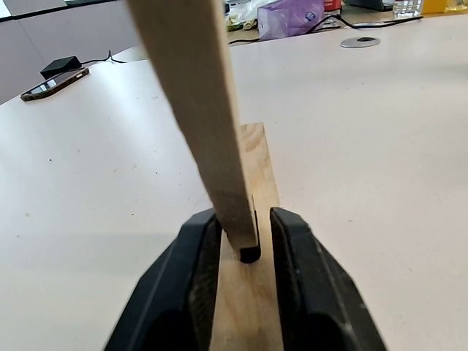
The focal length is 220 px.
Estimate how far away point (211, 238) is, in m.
0.080
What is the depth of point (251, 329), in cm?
8.7
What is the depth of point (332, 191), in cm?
13.9
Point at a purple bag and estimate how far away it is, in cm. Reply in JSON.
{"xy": [283, 18], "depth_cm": 50.9}
